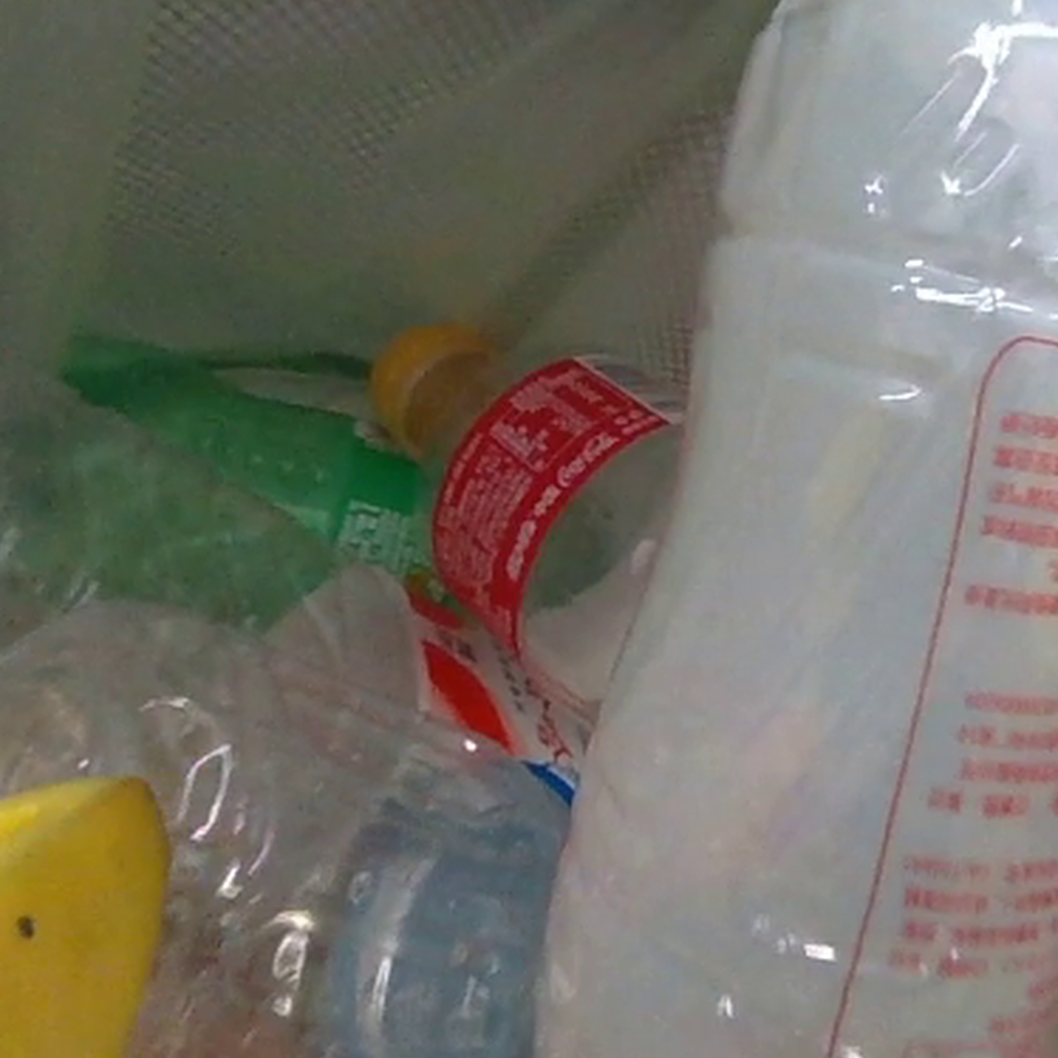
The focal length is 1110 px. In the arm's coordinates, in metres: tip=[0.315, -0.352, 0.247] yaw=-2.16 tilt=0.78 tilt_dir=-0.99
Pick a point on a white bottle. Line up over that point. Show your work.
White bottle: at (949, 530)
Going straight down, the gripper lands at: (666, 835)
Gap right in the image ≈ 0.015 m
Gap up in the image ≈ 0.023 m
Image right, in the arm's axes = (cos(yaw), sin(yaw)) = (cos(-2.16), sin(-2.16)) = (-0.556, -0.831)
Image up, in the arm's axes = (-sin(yaw), cos(yaw)) = (0.831, -0.556)
Move = gap right × image right + gap up × image up = 0.015 × (-0.556, -0.831) + 0.023 × (0.831, -0.556) = (0.011, -0.025) m
Goal = tip + move = (0.315, -0.352) + (0.011, -0.025) = (0.326, -0.377) m
Distance to move = √(0.011² + (-0.025)²) = 0.027 m
Lined up to begin with (within 0.02 m)? 0.027 ≥ 0.02, so no
